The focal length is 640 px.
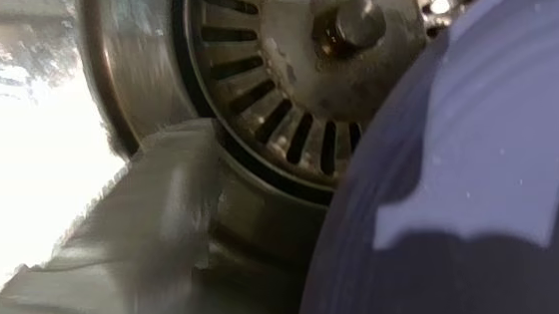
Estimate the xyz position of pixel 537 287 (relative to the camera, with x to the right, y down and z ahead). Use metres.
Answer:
(0.063, 0.032, 0.149)

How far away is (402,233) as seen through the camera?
0.14 m

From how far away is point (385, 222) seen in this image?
13.8 cm

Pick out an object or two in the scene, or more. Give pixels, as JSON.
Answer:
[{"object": "drain strainer", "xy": [329, 19]}]

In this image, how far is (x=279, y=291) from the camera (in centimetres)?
15.8

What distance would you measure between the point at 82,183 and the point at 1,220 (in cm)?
1.7

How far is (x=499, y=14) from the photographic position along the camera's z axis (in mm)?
133

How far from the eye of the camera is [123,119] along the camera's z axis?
0.14 metres

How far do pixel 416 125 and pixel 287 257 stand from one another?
4.8cm

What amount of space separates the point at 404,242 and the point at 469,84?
39mm

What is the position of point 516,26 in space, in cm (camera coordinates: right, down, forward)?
(5.3, -2.9, 13.9)

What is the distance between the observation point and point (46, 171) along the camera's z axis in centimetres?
13.9

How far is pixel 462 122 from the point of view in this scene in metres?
0.14

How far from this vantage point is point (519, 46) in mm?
143
